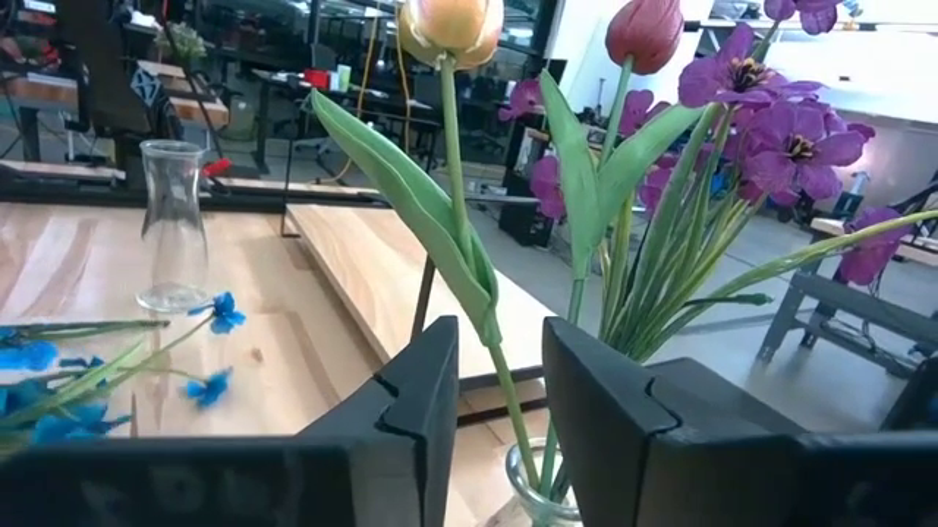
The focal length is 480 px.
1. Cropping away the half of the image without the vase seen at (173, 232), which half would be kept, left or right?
left
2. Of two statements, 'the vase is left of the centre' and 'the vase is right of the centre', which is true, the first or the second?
the first
